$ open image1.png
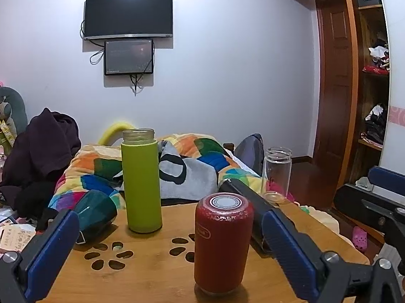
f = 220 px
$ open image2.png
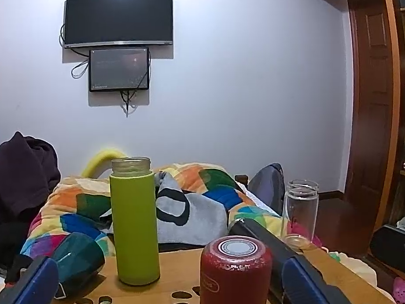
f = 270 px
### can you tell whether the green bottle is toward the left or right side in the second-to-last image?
left

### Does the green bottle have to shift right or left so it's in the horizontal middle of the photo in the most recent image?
right

